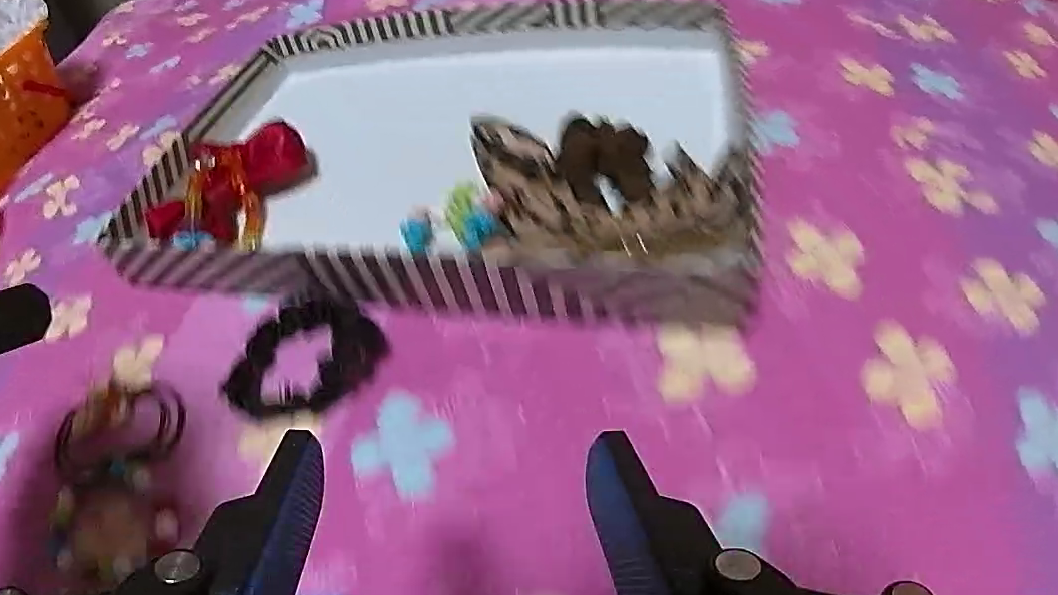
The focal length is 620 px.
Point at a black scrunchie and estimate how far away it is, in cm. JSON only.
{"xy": [358, 349], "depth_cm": 24.0}
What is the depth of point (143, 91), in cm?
56.4
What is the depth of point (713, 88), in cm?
32.0
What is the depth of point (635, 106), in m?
0.324
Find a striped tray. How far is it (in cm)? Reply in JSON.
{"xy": [352, 82], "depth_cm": 42.3}
